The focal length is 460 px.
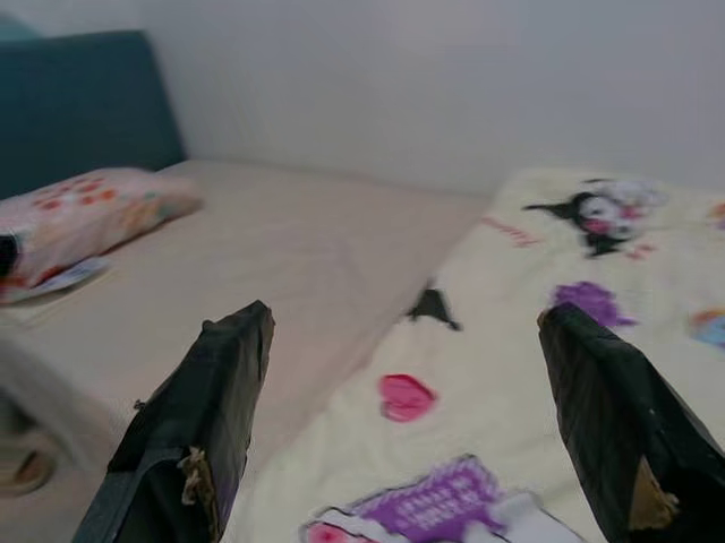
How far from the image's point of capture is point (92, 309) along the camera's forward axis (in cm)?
91.2

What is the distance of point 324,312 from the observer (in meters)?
0.817

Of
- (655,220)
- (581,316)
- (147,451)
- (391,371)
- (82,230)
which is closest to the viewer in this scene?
(147,451)

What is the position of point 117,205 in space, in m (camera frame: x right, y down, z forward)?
(-0.577, -0.143, 1.094)

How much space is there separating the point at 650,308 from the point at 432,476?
41.9 centimetres

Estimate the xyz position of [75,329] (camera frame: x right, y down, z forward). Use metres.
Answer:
(-0.539, 0.122, 0.871)

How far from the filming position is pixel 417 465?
47.0cm

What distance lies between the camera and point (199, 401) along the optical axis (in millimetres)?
69

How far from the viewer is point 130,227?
1124 millimetres

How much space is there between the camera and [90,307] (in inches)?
36.07

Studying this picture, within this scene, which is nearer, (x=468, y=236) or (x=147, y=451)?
(x=147, y=451)

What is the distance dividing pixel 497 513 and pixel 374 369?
0.226 m

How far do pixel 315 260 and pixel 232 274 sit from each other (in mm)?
172

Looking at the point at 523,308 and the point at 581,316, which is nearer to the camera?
the point at 581,316

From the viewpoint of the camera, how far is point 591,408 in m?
0.080

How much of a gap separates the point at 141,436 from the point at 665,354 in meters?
0.659

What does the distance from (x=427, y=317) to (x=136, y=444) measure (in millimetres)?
630

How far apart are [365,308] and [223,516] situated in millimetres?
739

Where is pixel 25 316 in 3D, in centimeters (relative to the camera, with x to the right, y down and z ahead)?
(-67.2, 10.3, 92.6)

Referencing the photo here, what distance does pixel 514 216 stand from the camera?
0.915m

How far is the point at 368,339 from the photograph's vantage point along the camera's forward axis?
2.413 ft

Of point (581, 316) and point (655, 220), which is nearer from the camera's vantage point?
point (581, 316)

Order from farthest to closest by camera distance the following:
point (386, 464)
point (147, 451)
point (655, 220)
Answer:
point (655, 220) → point (386, 464) → point (147, 451)
